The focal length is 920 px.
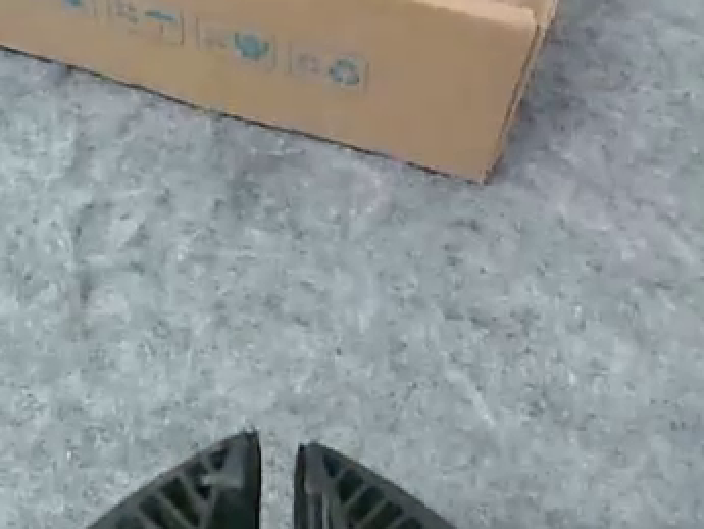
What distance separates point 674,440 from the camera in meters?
0.201

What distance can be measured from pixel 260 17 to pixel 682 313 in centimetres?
11.9

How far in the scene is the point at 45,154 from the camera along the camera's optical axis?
22.8 cm

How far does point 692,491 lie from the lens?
0.195m

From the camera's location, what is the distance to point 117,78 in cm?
23.9

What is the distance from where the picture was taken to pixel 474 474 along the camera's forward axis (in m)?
0.194

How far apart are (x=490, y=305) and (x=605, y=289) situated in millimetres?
28

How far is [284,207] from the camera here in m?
0.225

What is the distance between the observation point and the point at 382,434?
0.647 feet

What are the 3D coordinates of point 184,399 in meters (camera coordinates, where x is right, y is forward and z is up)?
(-0.036, 0.198, -0.029)

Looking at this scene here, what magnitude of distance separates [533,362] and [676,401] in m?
0.032

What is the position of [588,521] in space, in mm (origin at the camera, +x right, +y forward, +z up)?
(49, 191, -53)

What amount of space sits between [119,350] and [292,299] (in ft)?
0.132

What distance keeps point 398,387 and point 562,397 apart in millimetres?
36

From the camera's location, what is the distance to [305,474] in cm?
12.1

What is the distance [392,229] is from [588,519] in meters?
0.080

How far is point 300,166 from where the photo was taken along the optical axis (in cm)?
23.1

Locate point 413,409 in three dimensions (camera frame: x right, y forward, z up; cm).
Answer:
(1.3, 20.0, -3.2)
